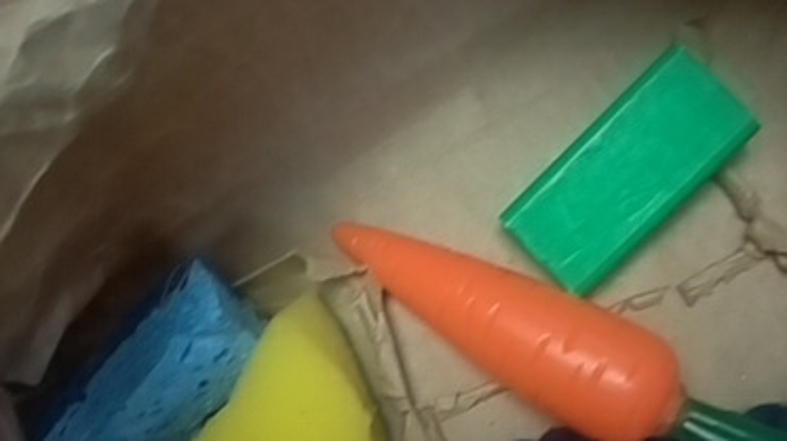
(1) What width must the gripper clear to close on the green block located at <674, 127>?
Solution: 2.9 cm.
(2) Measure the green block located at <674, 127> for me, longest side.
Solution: 6.1 cm.
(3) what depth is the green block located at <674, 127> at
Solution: 16.7 cm.
